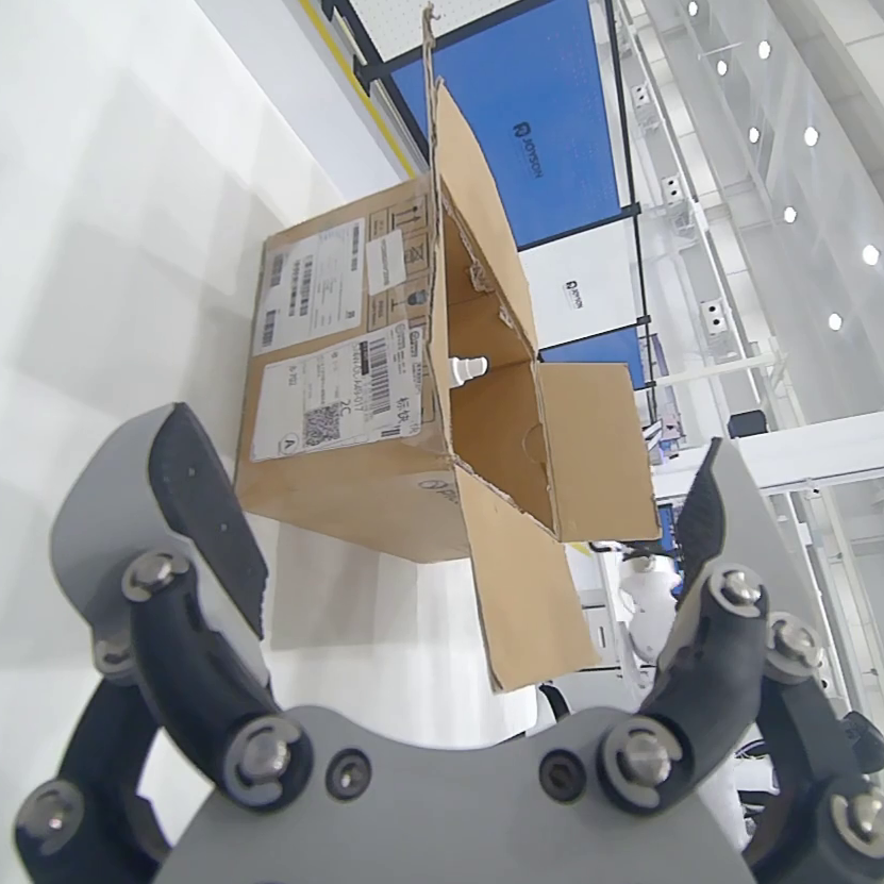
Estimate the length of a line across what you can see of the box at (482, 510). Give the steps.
True size: about 43.5 cm
Endpoints: (297, 225), (583, 665)
Size in the image = sqrt((583 - 297)^2 + (665 - 225)^2) = 525 px
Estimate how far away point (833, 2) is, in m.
4.835
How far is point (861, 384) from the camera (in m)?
5.532
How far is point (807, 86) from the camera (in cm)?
546.1
